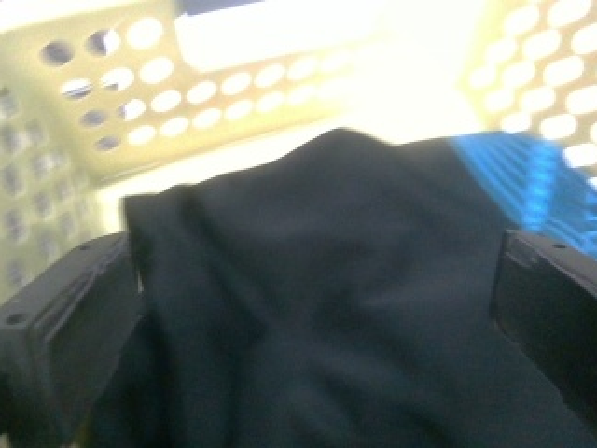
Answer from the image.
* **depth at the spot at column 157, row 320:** 0.123 m.
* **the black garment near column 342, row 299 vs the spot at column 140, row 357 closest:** The spot at column 140, row 357.
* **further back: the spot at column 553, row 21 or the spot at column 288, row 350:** The spot at column 553, row 21.
